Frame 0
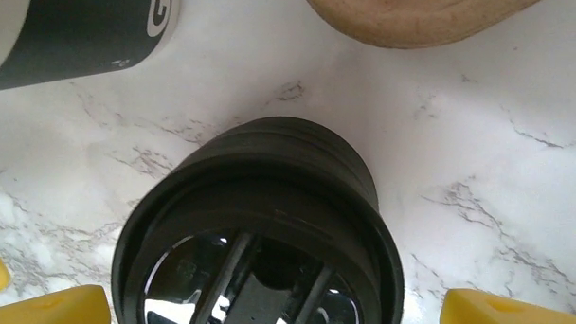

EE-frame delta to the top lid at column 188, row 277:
Left: 2.4 centimeters, up: 0.1 centimeters, forward: 0.9 centimeters
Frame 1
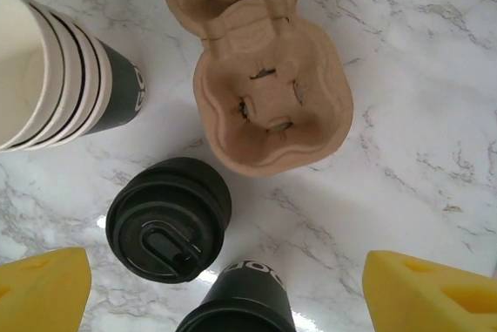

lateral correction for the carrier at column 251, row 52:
Right: 1.7 centimeters
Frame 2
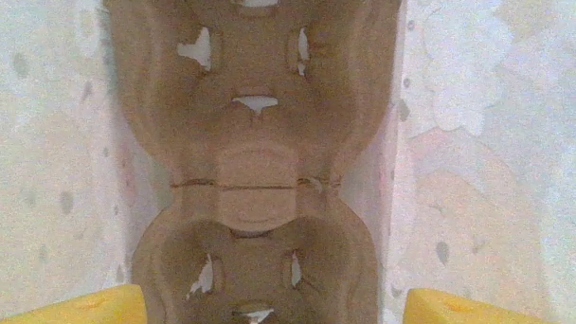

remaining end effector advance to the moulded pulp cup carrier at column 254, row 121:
8.9 centimeters
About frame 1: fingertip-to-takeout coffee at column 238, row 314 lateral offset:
Right: 0.7 centimeters
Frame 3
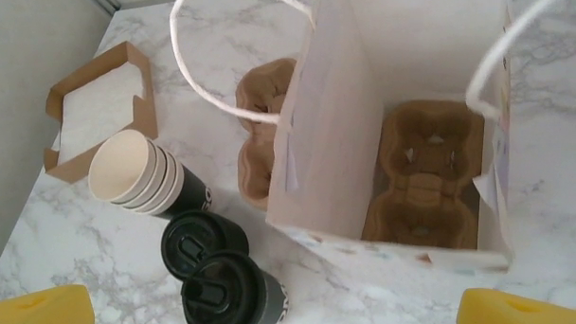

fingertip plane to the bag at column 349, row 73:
25.0 centimeters
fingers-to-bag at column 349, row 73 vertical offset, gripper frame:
Up: 0.8 centimeters
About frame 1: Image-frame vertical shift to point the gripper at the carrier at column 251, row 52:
Up
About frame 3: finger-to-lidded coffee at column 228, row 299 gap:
27.1 centimeters
